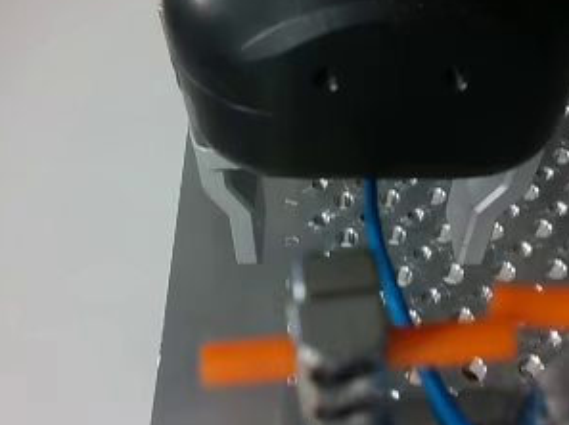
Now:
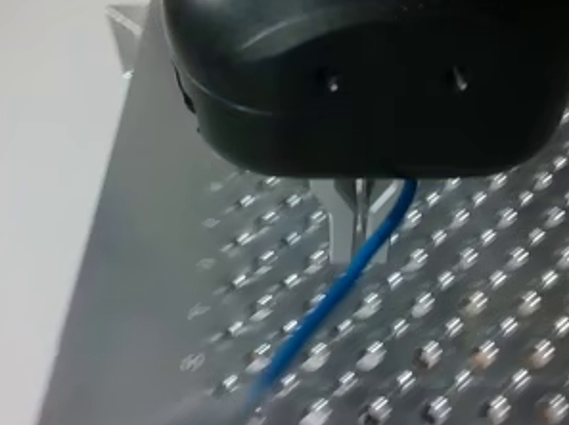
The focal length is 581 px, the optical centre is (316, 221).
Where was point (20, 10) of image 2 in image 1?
[72, 7]
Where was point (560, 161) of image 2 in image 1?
out of view
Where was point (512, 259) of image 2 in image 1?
out of view
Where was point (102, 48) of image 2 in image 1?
[158, 42]
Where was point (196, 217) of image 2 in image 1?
[277, 197]
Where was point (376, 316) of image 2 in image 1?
[460, 285]
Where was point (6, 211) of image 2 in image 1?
[86, 199]
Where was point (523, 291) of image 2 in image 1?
out of view
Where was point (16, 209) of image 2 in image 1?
[95, 197]
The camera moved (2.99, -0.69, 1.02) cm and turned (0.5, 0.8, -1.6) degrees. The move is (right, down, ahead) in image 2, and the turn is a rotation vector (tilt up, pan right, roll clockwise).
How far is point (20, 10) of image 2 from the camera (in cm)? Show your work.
Same point in image 1: (72, 7)
Lens distortion: small
With the camera's turn undone = (72, 7) rotated by (-0.5, -0.8, 1.6) degrees = (69, 5)
Shift in x = 69 − 20 = 49 px
Pixels from centre = 69 − 316 = -247 px
Depth = (focal length × move right − pixels from centre × move ahead) ÷ shift = (581 × 2.99 − (-247) × 1.02) ÷ 49 = (1737.19 − (-251.94)) ÷ 49 = 1989.13 ÷ 49 = 40.6 cm
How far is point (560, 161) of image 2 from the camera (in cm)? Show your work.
Same point in image 1: out of view, so can't triangulate
Depth by eye ≈ 26.6 cm
